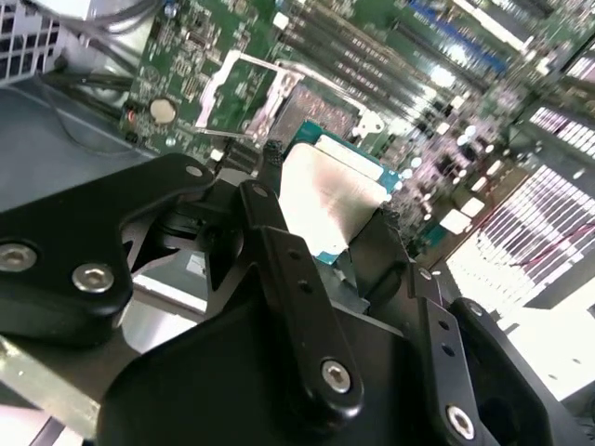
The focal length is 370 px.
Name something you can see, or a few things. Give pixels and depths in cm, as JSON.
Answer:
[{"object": "cpu", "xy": [325, 194], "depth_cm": 14.4}]

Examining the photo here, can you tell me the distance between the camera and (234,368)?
0.064 m

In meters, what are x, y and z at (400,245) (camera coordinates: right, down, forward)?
(0.038, 0.009, 0.133)

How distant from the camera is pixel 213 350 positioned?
0.065 m

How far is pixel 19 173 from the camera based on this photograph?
0.807 feet

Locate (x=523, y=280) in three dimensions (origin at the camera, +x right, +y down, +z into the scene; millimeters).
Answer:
(216, 56, 346)

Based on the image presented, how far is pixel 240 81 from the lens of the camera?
0.292m

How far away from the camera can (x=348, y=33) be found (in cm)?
27.2

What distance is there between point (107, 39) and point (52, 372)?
31.2cm

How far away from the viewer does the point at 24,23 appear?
24.1cm

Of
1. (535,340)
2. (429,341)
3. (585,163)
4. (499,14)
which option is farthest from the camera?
(535,340)

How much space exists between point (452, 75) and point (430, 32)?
0.038m

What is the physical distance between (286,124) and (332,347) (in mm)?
263

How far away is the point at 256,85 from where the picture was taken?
11.55 inches

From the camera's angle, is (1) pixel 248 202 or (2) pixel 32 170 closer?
(1) pixel 248 202

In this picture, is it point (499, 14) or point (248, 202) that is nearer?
point (248, 202)

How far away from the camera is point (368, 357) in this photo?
77 millimetres

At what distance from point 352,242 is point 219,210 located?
71mm
